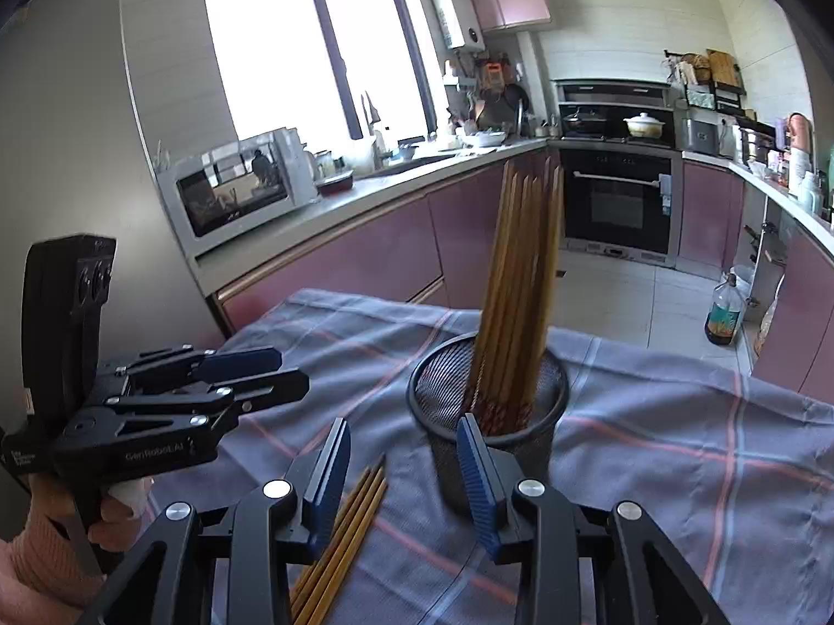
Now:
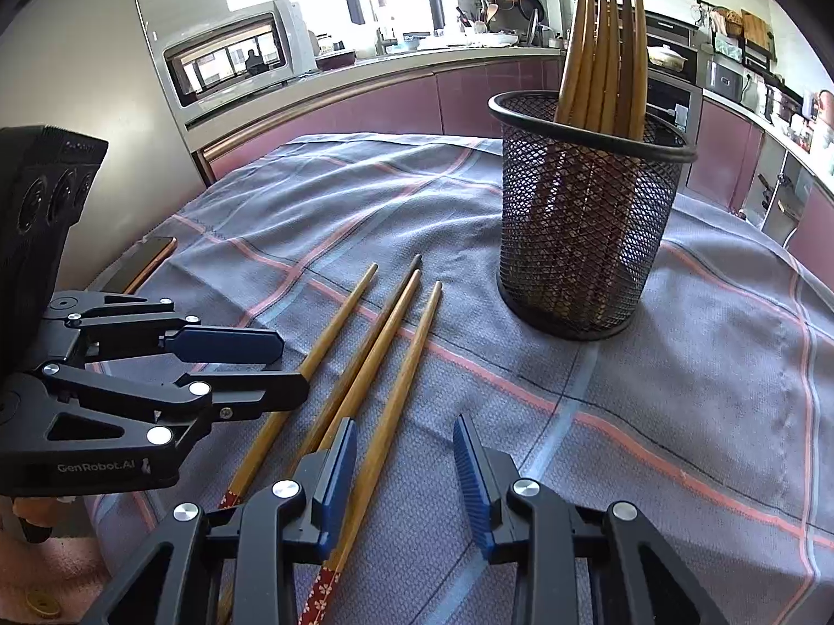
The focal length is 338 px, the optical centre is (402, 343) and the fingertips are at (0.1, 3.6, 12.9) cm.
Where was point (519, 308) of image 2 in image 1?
[447, 501]
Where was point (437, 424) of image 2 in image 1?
[383, 577]
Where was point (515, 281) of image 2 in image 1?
[445, 479]
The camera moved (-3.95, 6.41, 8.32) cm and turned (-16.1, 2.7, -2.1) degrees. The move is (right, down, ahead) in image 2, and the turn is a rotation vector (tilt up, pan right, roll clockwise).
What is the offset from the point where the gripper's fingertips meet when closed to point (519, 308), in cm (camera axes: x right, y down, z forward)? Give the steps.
In image 1: (447, 501)
Lens distortion: small
Without the rotation = (447, 501) rotated by (16.1, -2.7, 2.1) degrees = (424, 397)
Disparity in x = 424 − 519 = -95 px
Pixels from centre = 424 − 402 = 22 px
Depth = (focal length × move right − pixels from centre × move ahead) / disparity = (338 × (-3.95) − 22 × 8.32) / (-95) = (-1335.1 − 183.04) / (-95) = -1518.14 / (-95) = 16.0 cm
Right of the camera ≈ 5.8 cm
Down from the camera ≈ -1.7 cm
From the fingertips = (right, down, depth) − fingertips = (5.8, -1.7, 16.0) − (0.1, 3.6, 12.9) = (5.7, -5.3, 3.1) cm
Is that point where the fingertips would close? no
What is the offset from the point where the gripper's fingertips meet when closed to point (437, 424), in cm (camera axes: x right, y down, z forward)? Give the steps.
In image 1: (383, 577)
Lens distortion: too large to triangulate
Estimated depth ≈ 13.2 cm
Right of the camera = (x − centre x) × depth / focal length = (437 − 402) × 13.2 / 338 = 1.4 cm
Down from the camera = (y − centre y) × depth / focal length = (424 − 343) × 13.2 / 338 = 3.2 cm
From the fingertips = (right, down, depth) − fingertips = (1.4, 3.2, 13.2) − (0.1, 3.6, 12.9) = (1.3, -0.4, 0.3) cm
Is that point where the fingertips would close? yes
